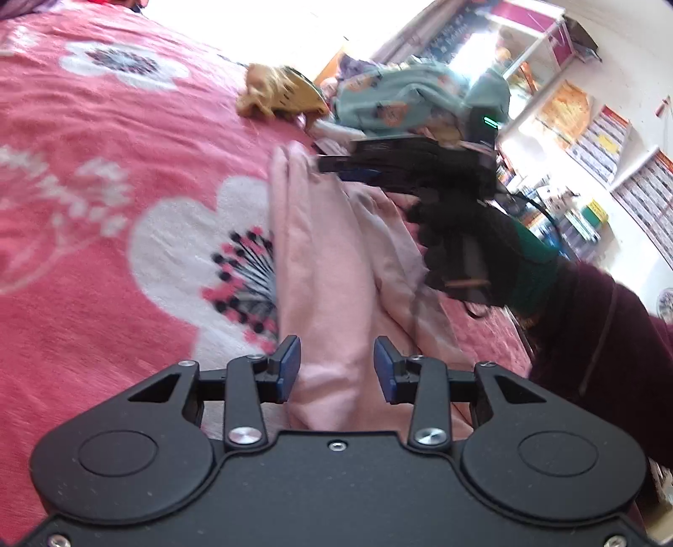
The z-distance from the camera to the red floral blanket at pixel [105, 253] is 5.3 in.
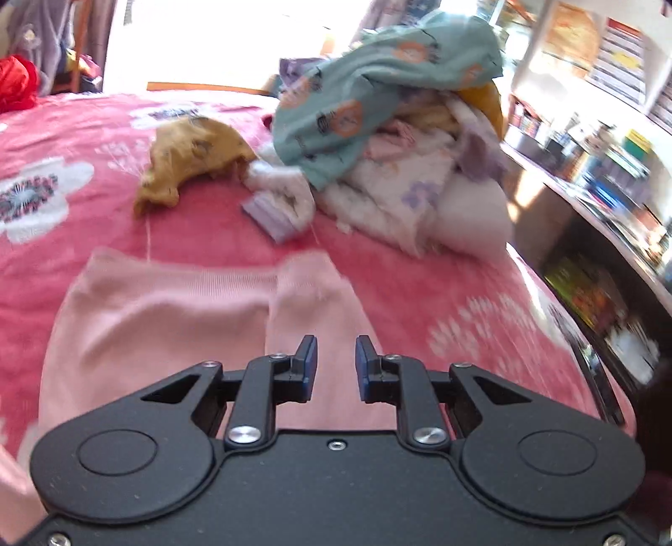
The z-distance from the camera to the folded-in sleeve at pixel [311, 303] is 9.7 in.
